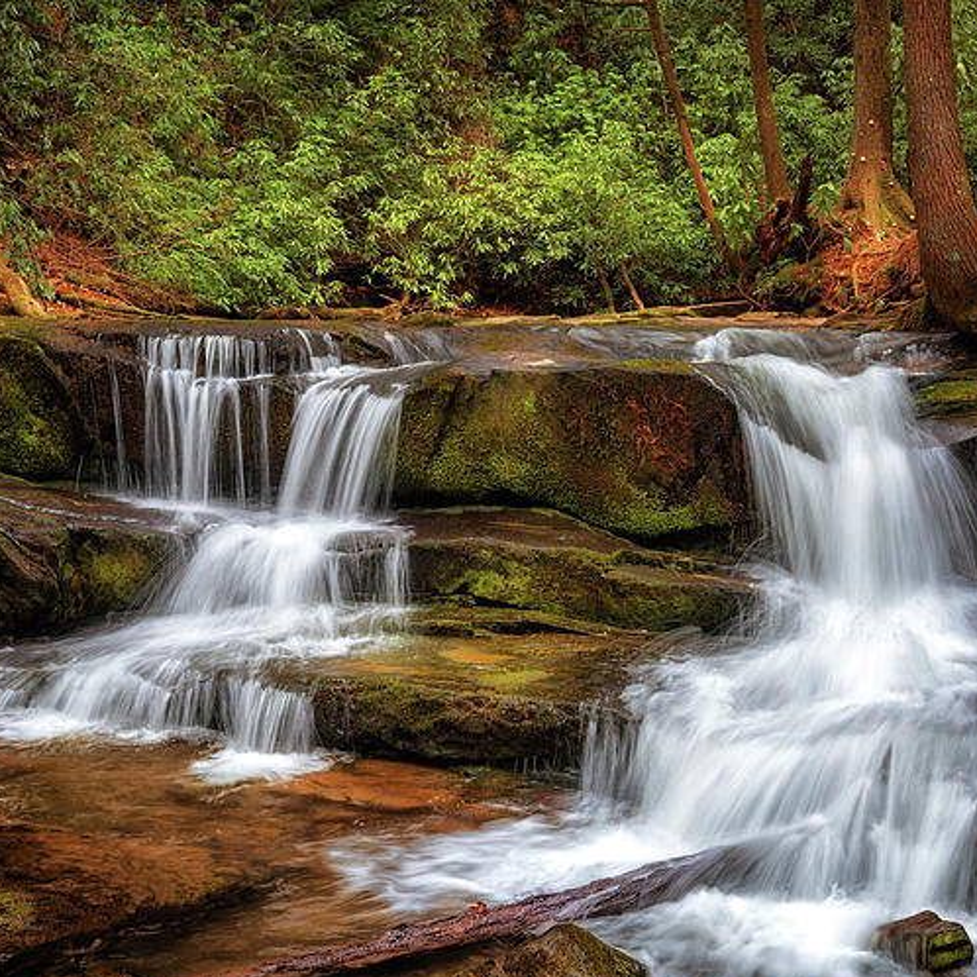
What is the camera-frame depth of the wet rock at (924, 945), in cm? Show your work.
Opposite edges: (874, 941), (972, 942)
Real span across the line of sight ≈ 37.1 cm
Span in the image = √((972 - 874)² + (942 - 941)²) = 98 px
Focal length ≈ 1060 px
Distance = focal length · real span / span in the image = 1060 · 37.1 / 98 = 401.3 cm
